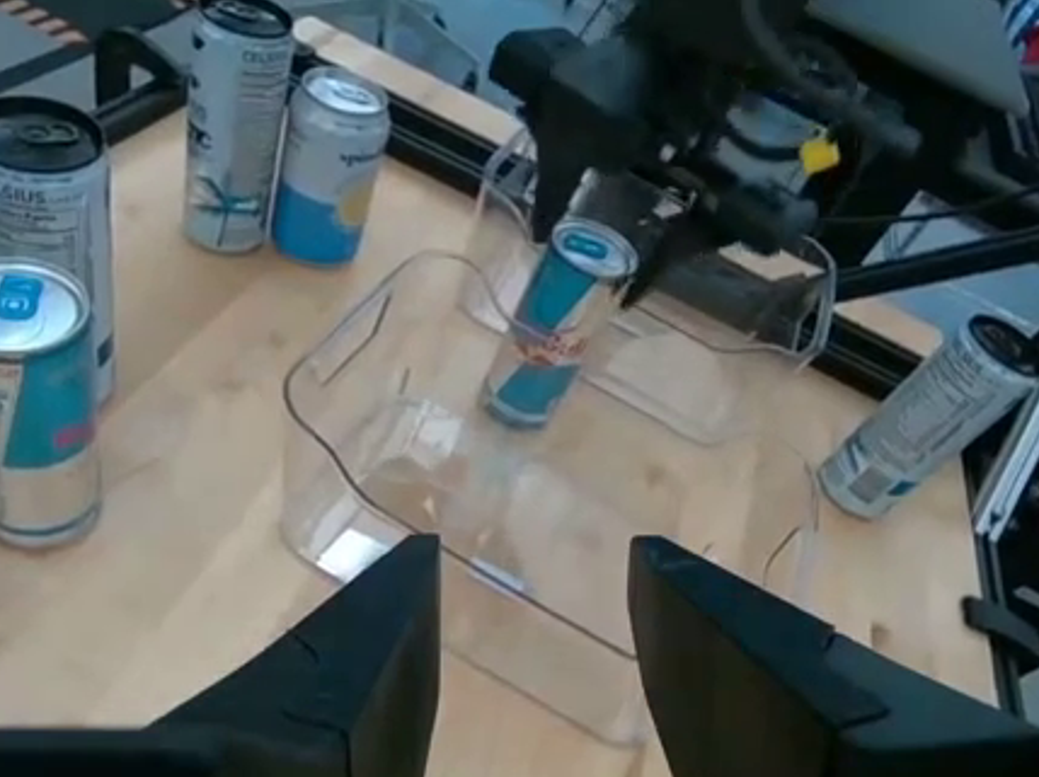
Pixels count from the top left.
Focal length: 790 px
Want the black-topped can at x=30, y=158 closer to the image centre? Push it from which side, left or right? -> Left
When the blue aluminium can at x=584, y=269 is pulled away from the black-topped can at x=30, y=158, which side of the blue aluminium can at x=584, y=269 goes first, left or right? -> Right
